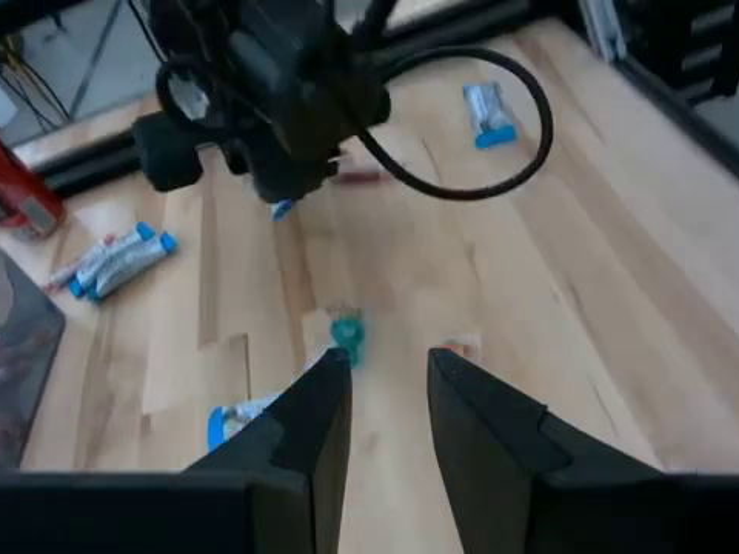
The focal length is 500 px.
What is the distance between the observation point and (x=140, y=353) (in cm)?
39.3

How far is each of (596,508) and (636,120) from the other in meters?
0.44

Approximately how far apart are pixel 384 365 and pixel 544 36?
39.6 cm

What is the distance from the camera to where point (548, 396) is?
29.2 cm

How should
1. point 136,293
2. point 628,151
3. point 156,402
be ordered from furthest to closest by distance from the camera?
point 136,293 > point 628,151 > point 156,402

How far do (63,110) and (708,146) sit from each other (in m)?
3.32

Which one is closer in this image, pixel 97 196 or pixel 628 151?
pixel 628 151

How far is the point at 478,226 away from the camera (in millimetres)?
384

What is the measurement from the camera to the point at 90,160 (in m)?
0.58

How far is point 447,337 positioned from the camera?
13.07 inches

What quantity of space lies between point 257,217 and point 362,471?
0.26 metres

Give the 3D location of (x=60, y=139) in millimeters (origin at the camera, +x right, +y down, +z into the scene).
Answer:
(-424, -189, 660)

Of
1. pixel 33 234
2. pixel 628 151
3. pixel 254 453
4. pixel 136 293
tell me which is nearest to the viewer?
pixel 254 453

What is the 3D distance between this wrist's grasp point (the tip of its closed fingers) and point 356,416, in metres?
0.21

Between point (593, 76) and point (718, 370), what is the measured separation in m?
0.29

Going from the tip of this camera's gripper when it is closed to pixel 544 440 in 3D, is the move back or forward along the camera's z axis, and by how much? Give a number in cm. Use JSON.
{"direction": "back", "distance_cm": 4.3}

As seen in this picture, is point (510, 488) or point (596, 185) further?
point (596, 185)

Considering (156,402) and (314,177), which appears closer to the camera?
(314,177)

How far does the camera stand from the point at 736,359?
0.28 metres

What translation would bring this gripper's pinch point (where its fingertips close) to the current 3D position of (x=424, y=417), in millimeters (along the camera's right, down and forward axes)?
(28, 65, 192)

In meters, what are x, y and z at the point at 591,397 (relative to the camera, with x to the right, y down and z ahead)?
(0.125, 0.068, 0.285)

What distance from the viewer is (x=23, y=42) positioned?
3.72 metres

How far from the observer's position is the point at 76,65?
3.14 metres

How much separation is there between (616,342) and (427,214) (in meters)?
0.17

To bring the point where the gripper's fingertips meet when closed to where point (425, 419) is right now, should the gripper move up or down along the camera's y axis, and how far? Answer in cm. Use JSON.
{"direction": "down", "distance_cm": 6.6}

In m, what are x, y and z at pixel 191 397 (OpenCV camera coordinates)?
(-0.129, 0.087, 0.354)

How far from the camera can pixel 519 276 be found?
0.35 metres
